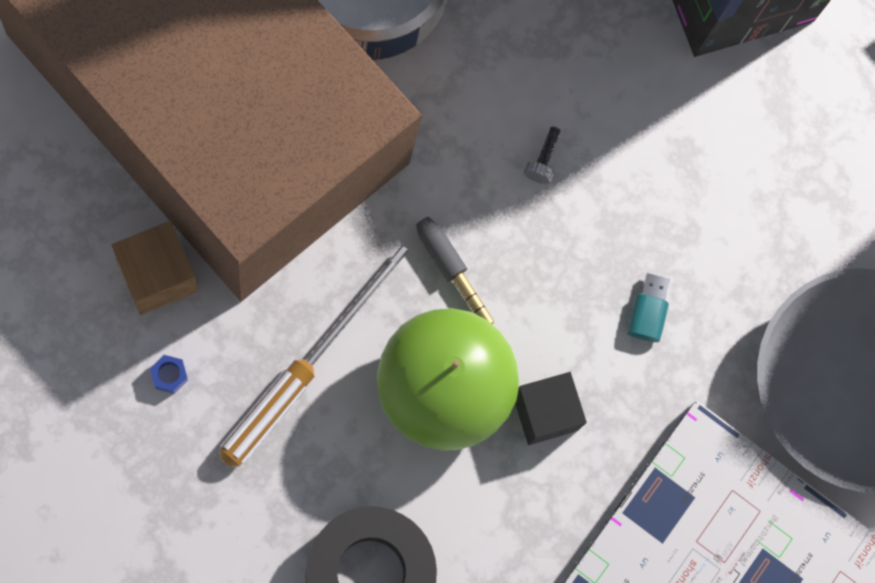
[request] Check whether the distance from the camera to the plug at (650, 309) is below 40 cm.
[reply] nope
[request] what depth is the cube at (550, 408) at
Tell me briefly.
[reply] Estimated at 84.6 cm.
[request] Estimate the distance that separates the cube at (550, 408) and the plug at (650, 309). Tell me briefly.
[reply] Straight line: 7.7 cm.
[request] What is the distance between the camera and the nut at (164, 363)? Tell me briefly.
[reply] Its depth is about 85.3 cm.
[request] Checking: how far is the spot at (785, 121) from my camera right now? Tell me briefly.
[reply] That's 91.9 cm.
